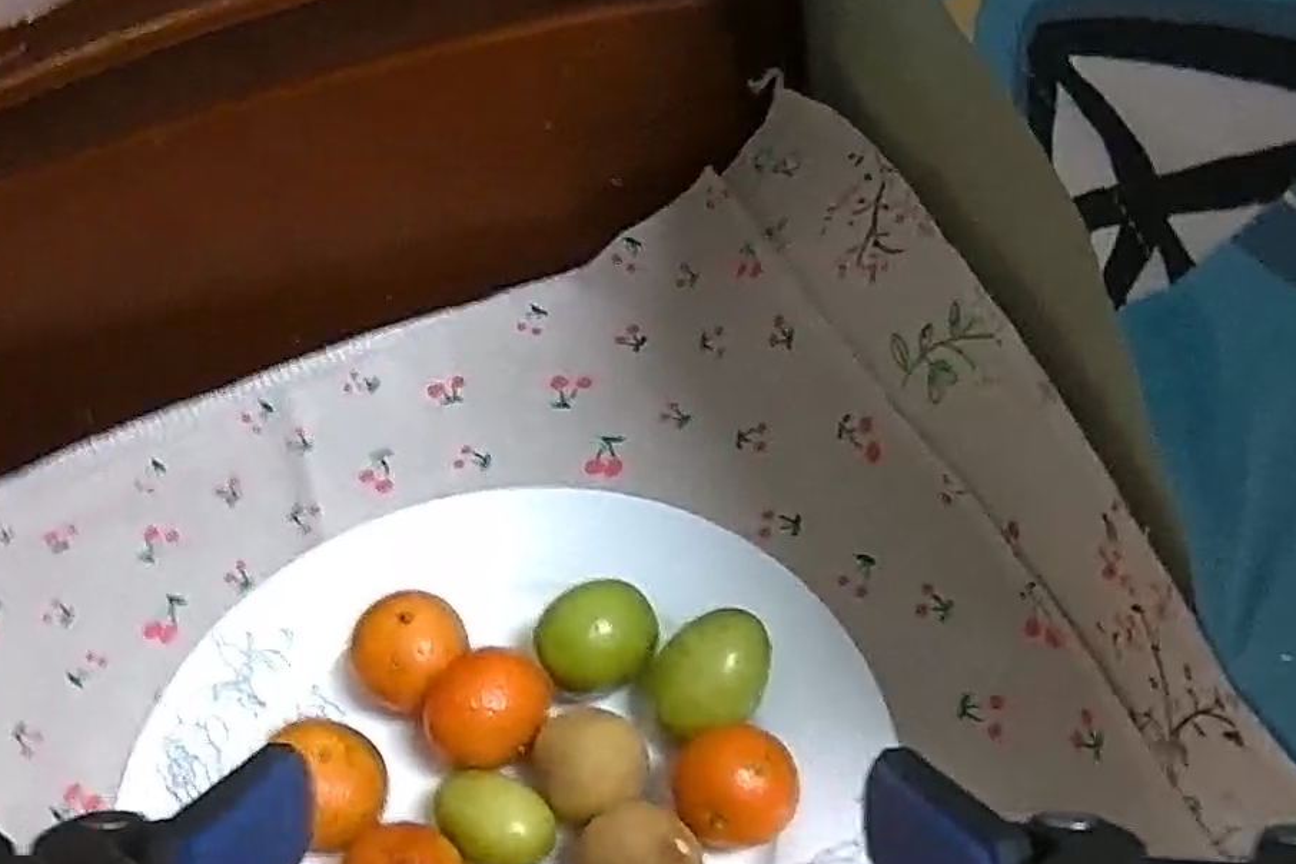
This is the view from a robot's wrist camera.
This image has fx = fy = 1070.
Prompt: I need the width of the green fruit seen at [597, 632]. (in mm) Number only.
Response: 31

